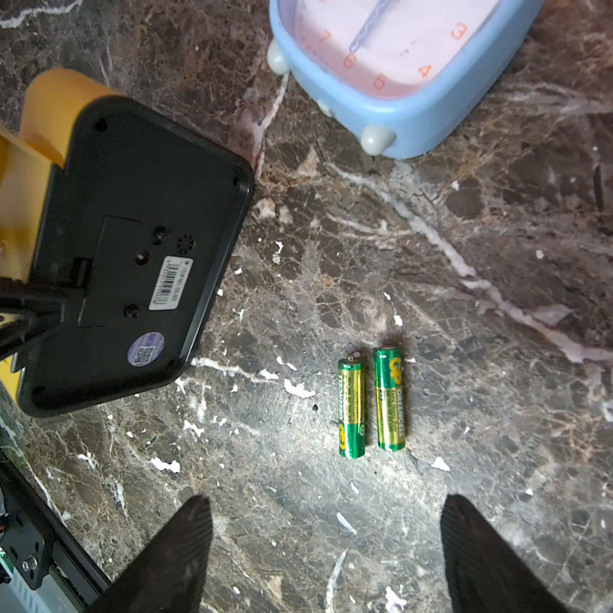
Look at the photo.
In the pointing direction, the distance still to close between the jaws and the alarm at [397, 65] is 95mm.
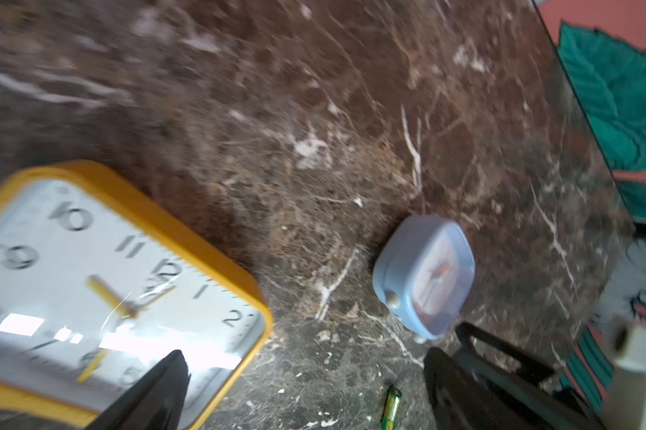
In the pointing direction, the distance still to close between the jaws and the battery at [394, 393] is 111mm.
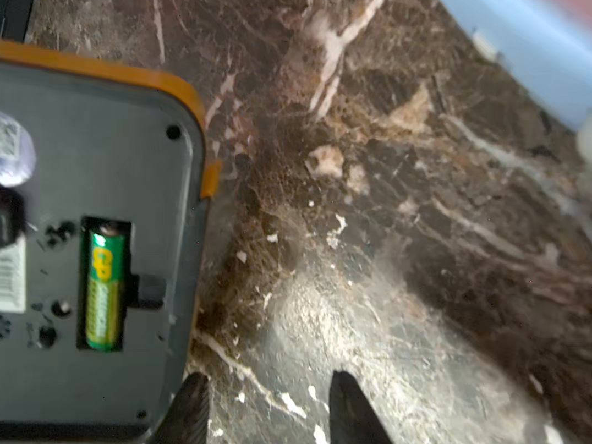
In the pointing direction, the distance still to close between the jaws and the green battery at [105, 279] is 39mm.
